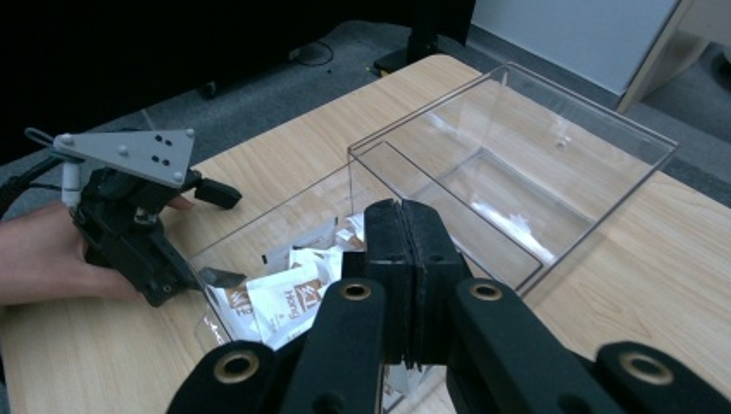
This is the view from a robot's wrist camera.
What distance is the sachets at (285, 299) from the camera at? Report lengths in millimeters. 248
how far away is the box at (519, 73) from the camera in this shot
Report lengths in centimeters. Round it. 34
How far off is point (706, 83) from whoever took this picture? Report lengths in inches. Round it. 59
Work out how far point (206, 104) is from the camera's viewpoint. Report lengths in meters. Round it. 1.46
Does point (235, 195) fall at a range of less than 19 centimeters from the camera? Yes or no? no
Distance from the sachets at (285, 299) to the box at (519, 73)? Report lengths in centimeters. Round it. 28
